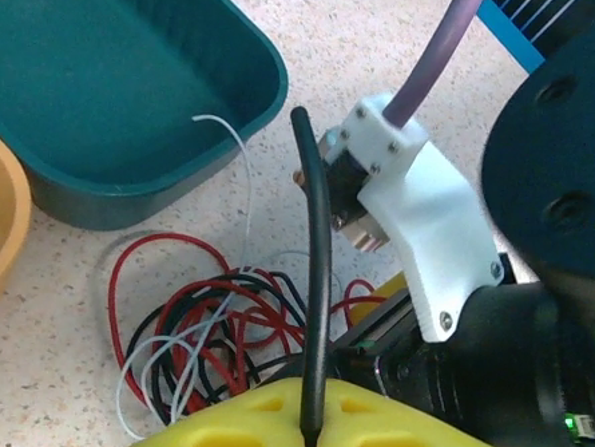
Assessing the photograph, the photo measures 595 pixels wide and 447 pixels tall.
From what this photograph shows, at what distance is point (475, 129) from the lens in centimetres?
46.6

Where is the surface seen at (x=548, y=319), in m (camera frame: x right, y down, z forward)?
(0.069, 0.026, 0.141)

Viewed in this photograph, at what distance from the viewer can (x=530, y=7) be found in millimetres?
588

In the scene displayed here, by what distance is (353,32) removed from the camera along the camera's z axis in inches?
18.32

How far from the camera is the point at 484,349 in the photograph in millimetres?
151

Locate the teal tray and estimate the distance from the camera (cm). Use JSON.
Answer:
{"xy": [265, 78], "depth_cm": 32.0}

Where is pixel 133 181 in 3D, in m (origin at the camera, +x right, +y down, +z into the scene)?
(-0.097, -0.025, 0.309)

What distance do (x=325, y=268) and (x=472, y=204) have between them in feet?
0.38

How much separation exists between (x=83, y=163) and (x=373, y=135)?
21.0cm

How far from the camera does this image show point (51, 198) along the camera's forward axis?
0.809 feet

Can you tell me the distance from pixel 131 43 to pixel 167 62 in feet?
0.09

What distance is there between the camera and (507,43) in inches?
22.87

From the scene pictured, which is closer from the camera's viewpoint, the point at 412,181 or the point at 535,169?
the point at 535,169

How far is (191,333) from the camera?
276 millimetres

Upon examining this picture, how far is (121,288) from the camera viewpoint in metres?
0.28

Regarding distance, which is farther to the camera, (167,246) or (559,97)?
(167,246)

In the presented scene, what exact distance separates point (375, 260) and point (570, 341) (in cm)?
22.0

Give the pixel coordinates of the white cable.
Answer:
[246,205]

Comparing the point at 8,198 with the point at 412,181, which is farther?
the point at 8,198

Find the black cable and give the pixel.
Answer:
(314, 285)
